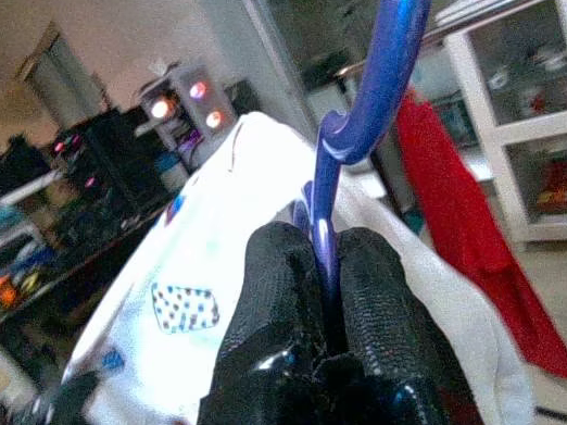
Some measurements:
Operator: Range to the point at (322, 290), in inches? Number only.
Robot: 3.0
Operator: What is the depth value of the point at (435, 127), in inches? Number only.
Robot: 30.0
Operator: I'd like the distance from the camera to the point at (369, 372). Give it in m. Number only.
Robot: 0.059
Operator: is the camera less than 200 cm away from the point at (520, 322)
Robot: yes
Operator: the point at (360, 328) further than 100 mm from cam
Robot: no
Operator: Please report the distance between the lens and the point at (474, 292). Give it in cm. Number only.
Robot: 16.6
